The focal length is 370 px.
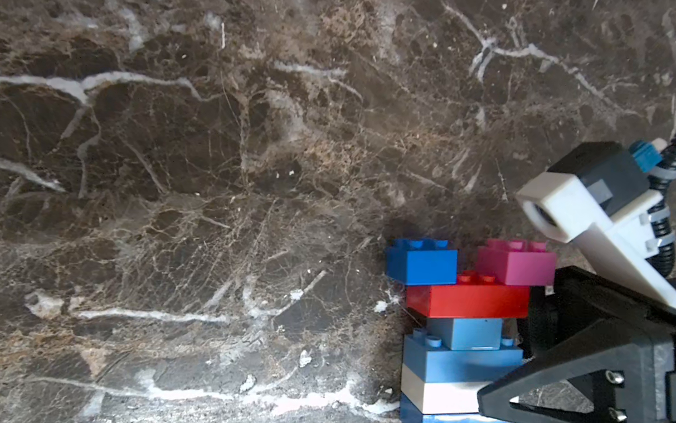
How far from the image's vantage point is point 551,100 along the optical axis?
343mm

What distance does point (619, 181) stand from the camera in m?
0.224

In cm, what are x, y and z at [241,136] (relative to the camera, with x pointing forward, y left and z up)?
(21.5, 5.7, 4.0)

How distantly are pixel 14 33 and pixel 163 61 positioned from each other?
6.8 centimetres

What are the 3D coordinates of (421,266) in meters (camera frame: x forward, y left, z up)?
(0.239, -0.047, -0.032)

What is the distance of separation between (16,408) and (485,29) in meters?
0.369

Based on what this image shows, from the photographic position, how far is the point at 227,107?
8.34 inches

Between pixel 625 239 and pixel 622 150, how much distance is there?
44mm

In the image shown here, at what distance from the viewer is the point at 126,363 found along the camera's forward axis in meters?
0.178

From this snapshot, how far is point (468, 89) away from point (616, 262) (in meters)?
0.138

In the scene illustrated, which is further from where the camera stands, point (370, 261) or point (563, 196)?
point (370, 261)

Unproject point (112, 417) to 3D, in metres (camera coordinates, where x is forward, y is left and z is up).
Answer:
(0.173, 0.121, -0.104)

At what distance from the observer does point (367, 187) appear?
0.257 m

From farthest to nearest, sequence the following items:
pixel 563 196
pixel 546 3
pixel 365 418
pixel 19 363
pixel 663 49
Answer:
pixel 663 49 > pixel 546 3 > pixel 365 418 > pixel 563 196 > pixel 19 363

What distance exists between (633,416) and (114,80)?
311 mm

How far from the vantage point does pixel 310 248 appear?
0.235 meters

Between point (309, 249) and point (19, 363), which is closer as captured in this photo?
point (19, 363)

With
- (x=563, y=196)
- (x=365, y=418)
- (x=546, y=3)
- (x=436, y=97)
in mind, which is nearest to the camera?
(x=563, y=196)

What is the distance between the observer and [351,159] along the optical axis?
252 millimetres

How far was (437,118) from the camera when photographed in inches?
11.28

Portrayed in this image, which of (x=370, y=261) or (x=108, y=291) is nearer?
(x=108, y=291)

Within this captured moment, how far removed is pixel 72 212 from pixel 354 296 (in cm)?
17.3

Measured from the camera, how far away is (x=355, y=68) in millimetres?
254
